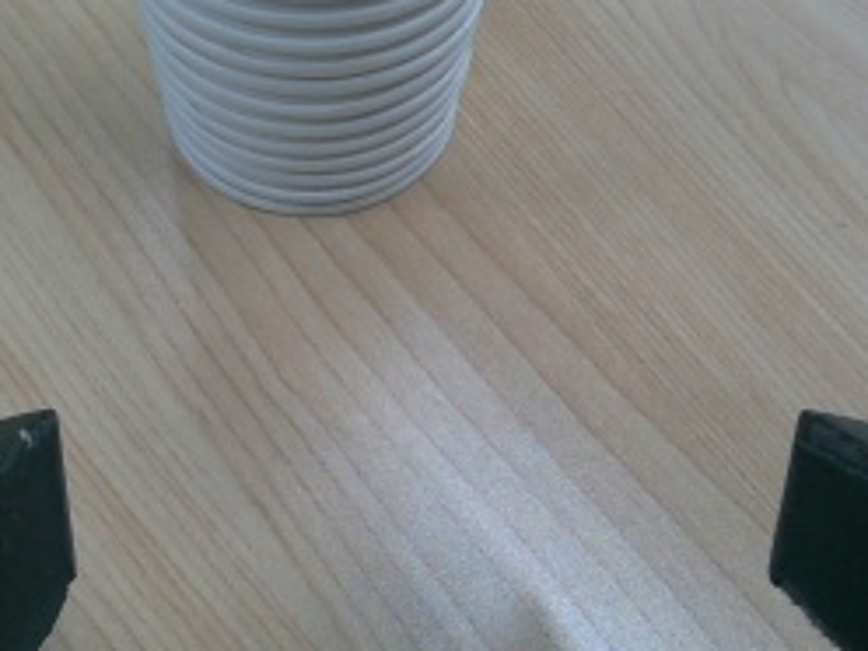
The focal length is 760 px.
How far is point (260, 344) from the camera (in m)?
0.164
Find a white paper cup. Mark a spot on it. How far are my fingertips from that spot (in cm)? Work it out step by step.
Where the fingertips would meet: at (412, 439), depth ~ 11.2 cm
White paper cup: at (309, 64), depth ~ 13.8 cm
Forward = object depth - fingertip depth = 13.8 - 11.2 = 2.6 cm
Right of the fingertips ~ -1.7 cm
Down from the fingertips ~ -6.6 cm
Distance = sqrt(forward**2 + right**2 + down**2) = sqrt(2.6**2 + (-1.7)**2 + (-6.6)**2) = 7.3 cm
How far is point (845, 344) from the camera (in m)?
0.168
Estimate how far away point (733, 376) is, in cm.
16.4
